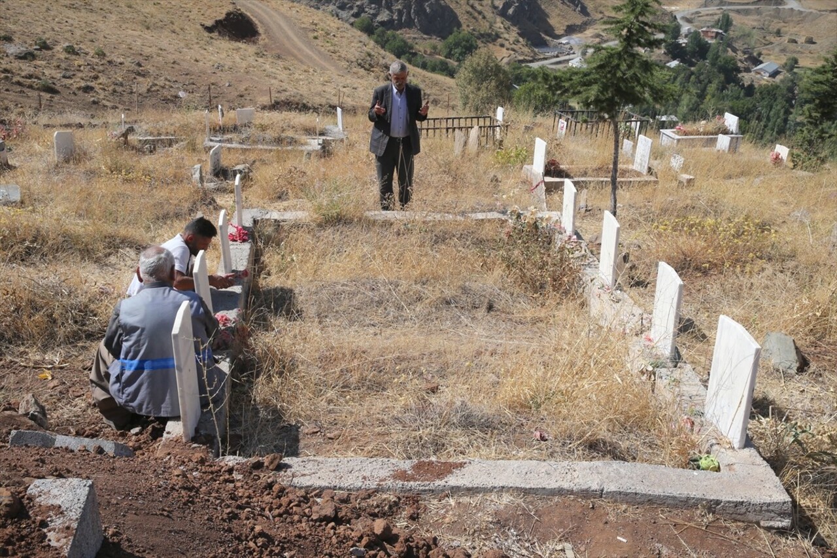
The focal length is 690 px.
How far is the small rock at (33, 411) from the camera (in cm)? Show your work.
Edges: (18, 405), (48, 425)
Actual size ≈ 20.1 cm
Apparent size = √((48 − 18)² + (425 − 405)²) = 36 px
Distance = focal length × actual size / apparent size = 690 × 20.1 / 36 = 385.3 cm
